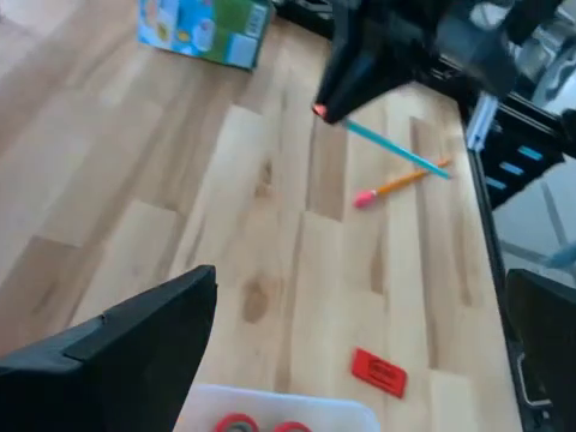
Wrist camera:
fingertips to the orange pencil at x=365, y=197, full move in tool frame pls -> 2.0 cm right, 6.1 cm down and 29.0 cm forward.
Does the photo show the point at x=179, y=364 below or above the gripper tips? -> Below.
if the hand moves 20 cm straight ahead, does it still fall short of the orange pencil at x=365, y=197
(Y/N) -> Y.
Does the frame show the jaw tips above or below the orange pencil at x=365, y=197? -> Below.
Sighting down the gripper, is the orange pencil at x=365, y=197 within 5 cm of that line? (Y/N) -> N.
